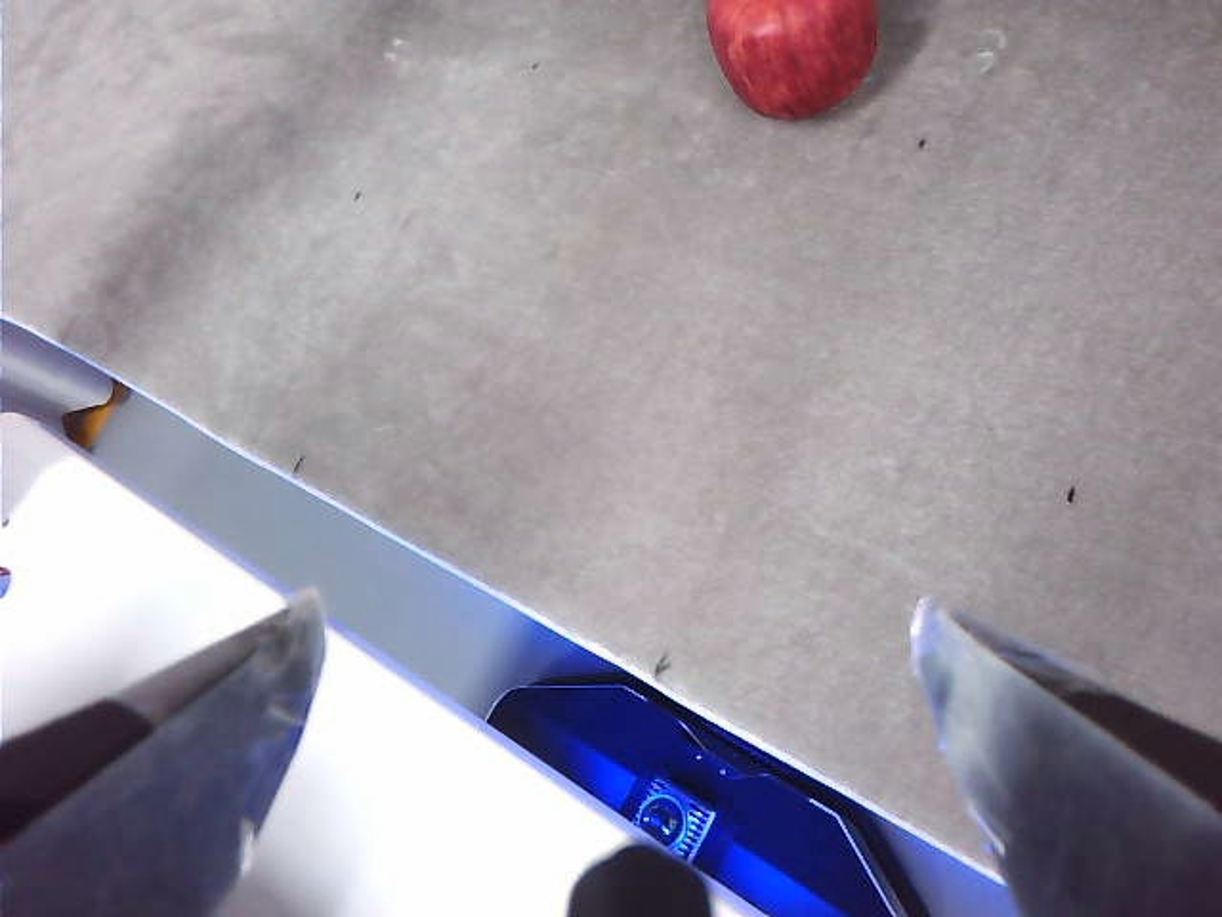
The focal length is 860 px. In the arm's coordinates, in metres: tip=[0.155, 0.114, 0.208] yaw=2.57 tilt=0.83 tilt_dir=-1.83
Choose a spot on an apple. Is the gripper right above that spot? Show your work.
Apple: pixel (791, 50)
Where the gripper would land: (800, 744)
Error right in the picture: about 0.025 m
Error up in the picture: about 0.263 m
Picture right, in the arm's axes = (cos(yaw), sin(yaw)) = (cos(2.57), sin(2.57)) = (-0.841, 0.541)
Picture up, in the arm's axes = (-sin(yaw), cos(yaw)) = (-0.541, -0.841)
Move = error right * picture right + error up * picture up = 0.025 * (-0.841, 0.541) + 0.263 * (-0.541, -0.841) = (-0.163, -0.208) m
Target = tip + move = (0.155, 0.114) + (-0.163, -0.208) = (-0.008, -0.094) m
Length of the move = sqrt((-0.163)^2 + (-0.208)^2) = 0.264 m
Lined up (within 0.02 m)? 0.264 >= 0.02, so no
